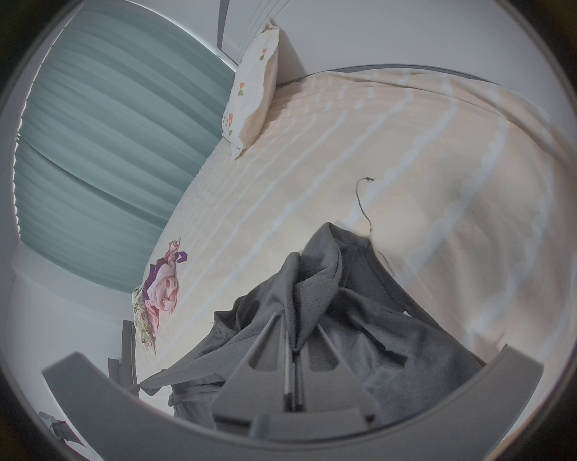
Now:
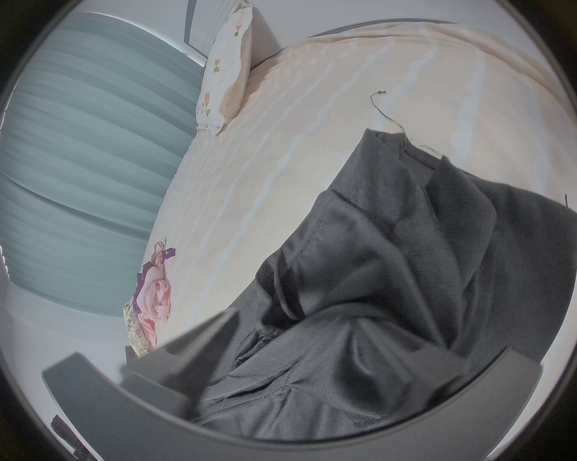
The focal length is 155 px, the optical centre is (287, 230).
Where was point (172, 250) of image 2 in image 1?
[184, 255]
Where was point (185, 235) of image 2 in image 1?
[197, 247]
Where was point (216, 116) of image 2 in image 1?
[236, 139]
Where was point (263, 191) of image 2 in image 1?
[258, 244]
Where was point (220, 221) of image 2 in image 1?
[225, 252]
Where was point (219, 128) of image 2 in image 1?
[238, 151]
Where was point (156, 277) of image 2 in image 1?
[168, 275]
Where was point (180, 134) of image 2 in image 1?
[207, 135]
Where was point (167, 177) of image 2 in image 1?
[189, 172]
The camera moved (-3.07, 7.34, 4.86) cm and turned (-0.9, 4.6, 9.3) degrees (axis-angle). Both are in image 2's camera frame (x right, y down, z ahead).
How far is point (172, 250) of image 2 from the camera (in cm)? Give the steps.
In image 1: (184, 255)
Lens distortion: too large to triangulate
Depth by eye ~ 37.3 cm
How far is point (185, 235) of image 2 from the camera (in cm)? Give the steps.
In image 1: (197, 247)
Lens distortion: too large to triangulate
Depth by eye ~ 33.2 cm
